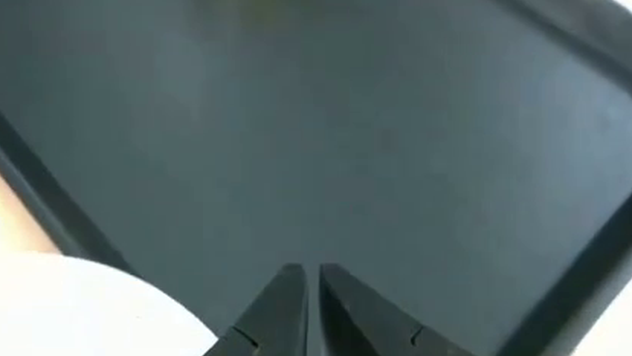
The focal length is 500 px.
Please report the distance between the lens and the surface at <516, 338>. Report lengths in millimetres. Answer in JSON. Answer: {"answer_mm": 262}
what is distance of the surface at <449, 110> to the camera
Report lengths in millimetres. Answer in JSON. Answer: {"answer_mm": 324}
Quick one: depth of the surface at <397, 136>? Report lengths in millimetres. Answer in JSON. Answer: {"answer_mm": 314}
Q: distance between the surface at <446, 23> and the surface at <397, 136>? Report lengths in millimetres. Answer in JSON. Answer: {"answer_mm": 96}
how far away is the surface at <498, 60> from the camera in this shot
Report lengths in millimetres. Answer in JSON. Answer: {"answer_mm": 341}
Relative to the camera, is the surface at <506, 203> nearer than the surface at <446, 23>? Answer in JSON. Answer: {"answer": true}
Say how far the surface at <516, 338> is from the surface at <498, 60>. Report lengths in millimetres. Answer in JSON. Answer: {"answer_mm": 179}
